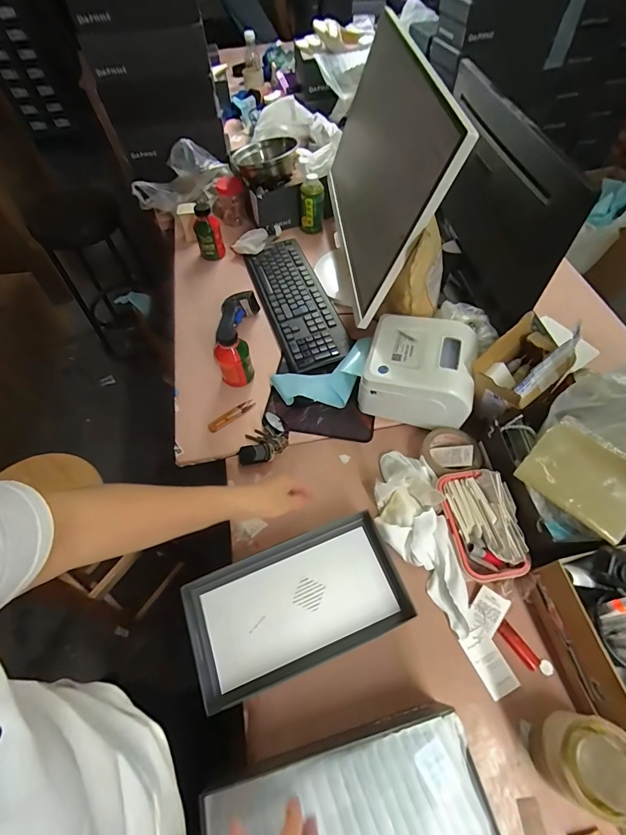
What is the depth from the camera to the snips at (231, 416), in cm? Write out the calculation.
Edges: (208, 430), (254, 401)
True span parallel to the image plane ≈ 10.9 cm
Span in the image = √((254 − 208)² + (430 − 401)²) = 54 px
Focal length ≈ 380 px
Depth = focal length × true span / span in the image = 380 × 10.9 / 54 = 76.7 cm
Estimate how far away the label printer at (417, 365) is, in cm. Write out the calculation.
Edges: (358, 386), (474, 386)
True span parallel to the image plane ≈ 22.2 cm
Span in the image = 474 − 358 = 116 px
Depth = focal length × true span / span in the image = 380 × 22.2 / 116 = 72.7 cm
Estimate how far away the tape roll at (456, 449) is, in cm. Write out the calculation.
Edges: (421, 452), (482, 452)
True span parallel to the image plane ≈ 11.0 cm
Span in the image = 482 − 421 = 61 px
Depth = focal length × true span / span in the image = 380 × 11.0 / 61 = 68.5 cm
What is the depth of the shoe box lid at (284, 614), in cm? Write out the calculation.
Edges: (193, 659), (394, 564)
True span parallel to the image plane ≈ 32.8 cm
Span in the image = √((394 − 193)² + (659 − 564)²) = 222 px
Depth = focal length × true span / span in the image = 380 × 32.8 / 222 = 56.1 cm
